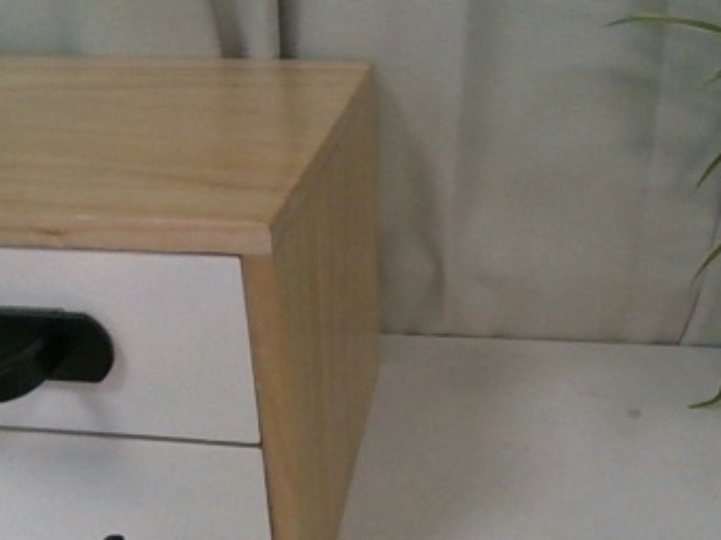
> The surface at (156, 196) and the surface at (341, 429): how much farther off is the second one?
A) 66 millimetres
B) 466 millimetres
C) 243 millimetres
D) 127 millimetres
D
> Seen from the camera, which is farther off, the surface at (199, 353) or the surface at (719, 158)?
A) the surface at (199, 353)
B) the surface at (719, 158)
B
> Looking at this photo, what's the depth of the surface at (420, 203)?
A) 1149 millimetres
B) 2283 millimetres
C) 291 millimetres
D) 578 millimetres
D
> More than 750 millimetres between the camera and the surface at (285, 418)?
A) No
B) Yes
A
> If I drew a straight line from the surface at (156, 196) to the surface at (341, 429), how long would it be?
A) 94 millimetres
B) 179 millimetres
B
> what is distance between the surface at (420, 203) and the surface at (29, 392)
A) 172 millimetres
B) 95 millimetres
C) 565 millimetres
D) 312 millimetres
D
> Does the surface at (29, 392) lie beyond 700 millimetres of the camera?
A) Yes
B) No
B
